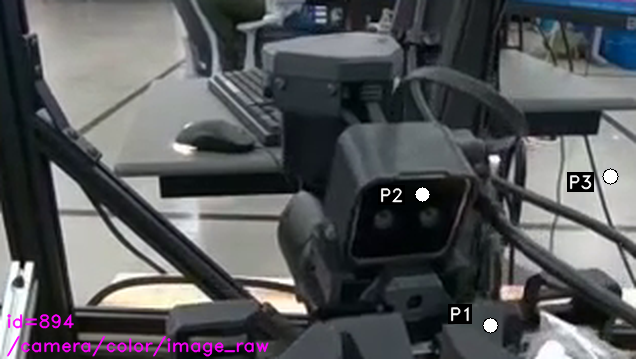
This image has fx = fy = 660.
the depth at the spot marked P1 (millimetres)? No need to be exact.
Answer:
236 mm.
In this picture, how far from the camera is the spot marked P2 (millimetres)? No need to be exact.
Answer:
252 mm.
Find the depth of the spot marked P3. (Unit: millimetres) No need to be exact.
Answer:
3662 mm.
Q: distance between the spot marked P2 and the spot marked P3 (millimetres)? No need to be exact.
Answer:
3762 mm.
